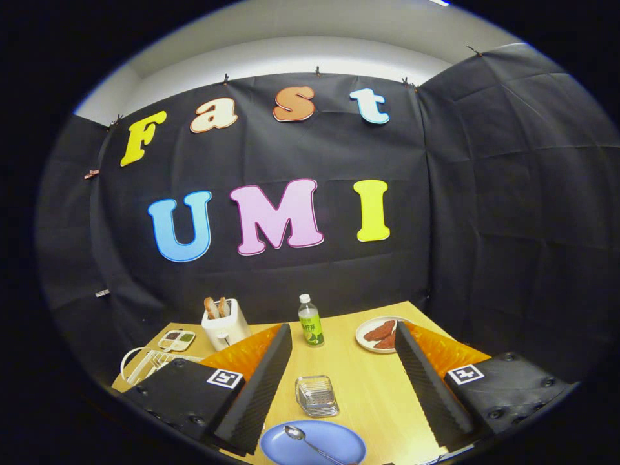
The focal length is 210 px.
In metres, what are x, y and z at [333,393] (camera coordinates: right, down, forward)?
(0.032, 0.419, 0.343)

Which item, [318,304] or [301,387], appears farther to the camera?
[318,304]

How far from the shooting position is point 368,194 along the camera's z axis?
88.6 cm

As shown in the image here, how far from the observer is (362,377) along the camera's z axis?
0.405 m

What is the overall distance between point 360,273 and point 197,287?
715 mm

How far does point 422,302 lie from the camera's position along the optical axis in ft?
3.139

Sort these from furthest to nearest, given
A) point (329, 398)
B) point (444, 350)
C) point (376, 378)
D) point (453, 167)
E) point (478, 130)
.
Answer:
point (453, 167), point (478, 130), point (376, 378), point (329, 398), point (444, 350)

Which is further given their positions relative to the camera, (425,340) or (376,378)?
(376,378)

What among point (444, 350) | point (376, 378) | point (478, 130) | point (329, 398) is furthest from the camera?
point (478, 130)

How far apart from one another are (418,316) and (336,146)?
87.2 cm

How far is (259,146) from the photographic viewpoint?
2.688 ft

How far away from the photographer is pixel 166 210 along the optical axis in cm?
75.6

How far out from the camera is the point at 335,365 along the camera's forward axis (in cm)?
48.1

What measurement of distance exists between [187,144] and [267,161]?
1.368 ft

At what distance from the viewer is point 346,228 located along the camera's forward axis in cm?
87.2

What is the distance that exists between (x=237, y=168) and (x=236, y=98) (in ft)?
1.525

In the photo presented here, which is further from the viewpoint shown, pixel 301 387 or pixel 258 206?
pixel 258 206

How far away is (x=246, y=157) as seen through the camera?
811 millimetres

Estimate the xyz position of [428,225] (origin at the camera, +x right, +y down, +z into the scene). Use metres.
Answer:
(0.586, -0.048, 0.938)

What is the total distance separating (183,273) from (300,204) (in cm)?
60.4

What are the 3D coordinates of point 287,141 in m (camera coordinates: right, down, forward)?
(-0.113, -0.451, 0.836)

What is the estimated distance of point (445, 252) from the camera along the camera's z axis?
0.878 meters

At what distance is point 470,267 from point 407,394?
0.716 m
